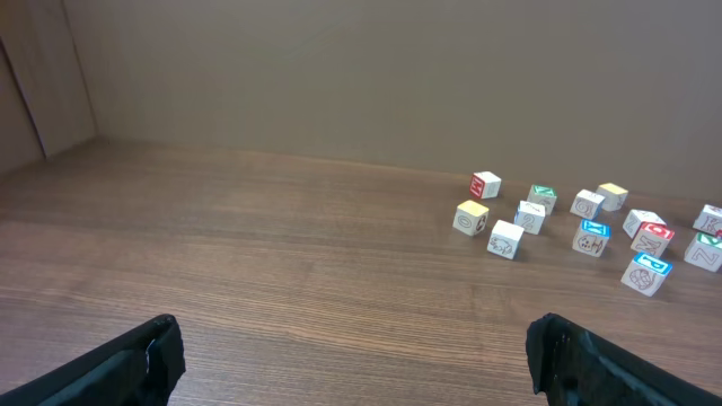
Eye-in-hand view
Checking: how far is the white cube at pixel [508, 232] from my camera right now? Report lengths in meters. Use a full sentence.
The distance between the lens and the white cube at pixel [508, 232] is 0.411 meters.

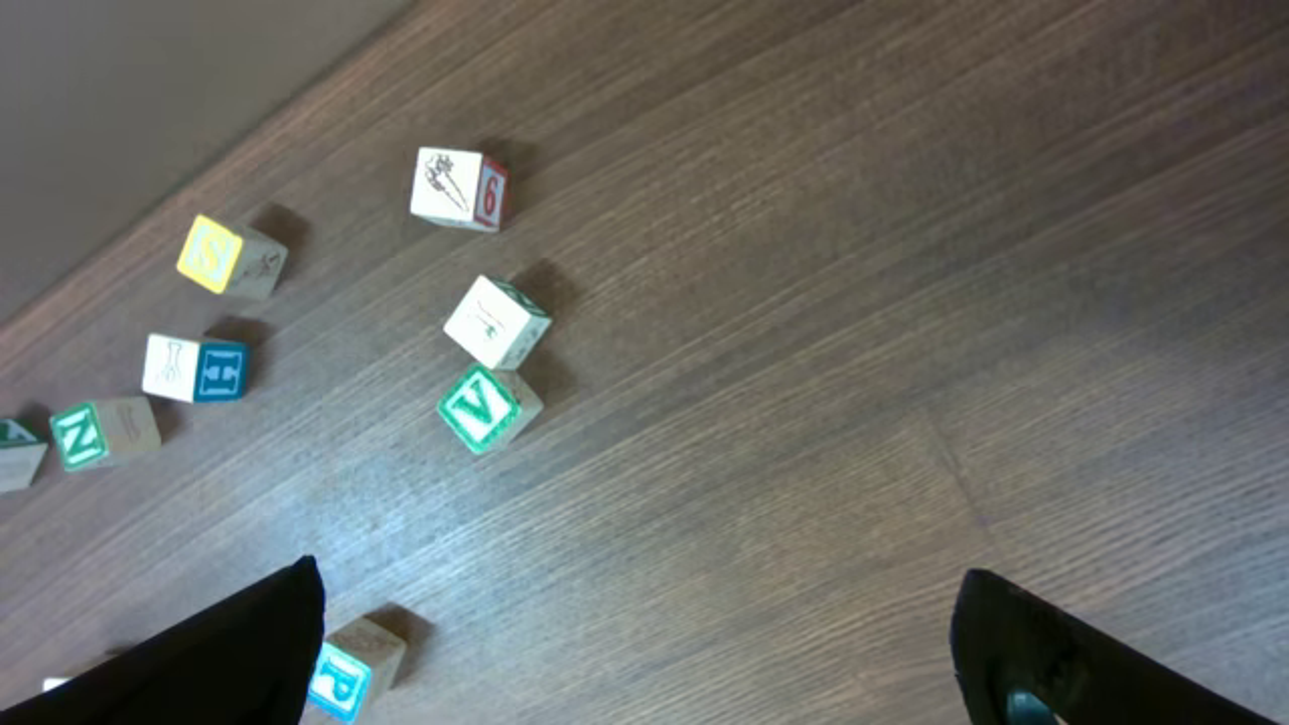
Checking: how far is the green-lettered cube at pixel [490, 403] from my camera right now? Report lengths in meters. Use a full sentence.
The distance between the lens and the green-lettered cube at pixel [490, 403] is 0.279 meters.

